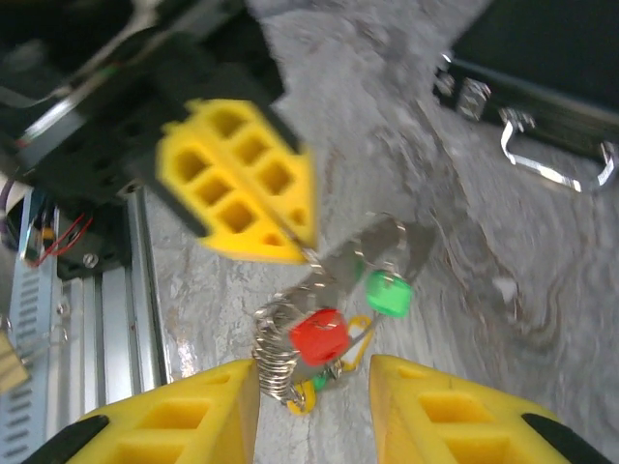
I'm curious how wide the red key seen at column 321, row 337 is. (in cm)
2.1 cm

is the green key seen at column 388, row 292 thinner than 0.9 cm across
nope

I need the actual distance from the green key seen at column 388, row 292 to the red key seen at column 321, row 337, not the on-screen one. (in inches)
1.5 in

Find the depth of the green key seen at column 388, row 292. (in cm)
16.3 cm

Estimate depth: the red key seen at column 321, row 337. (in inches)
5.6 in

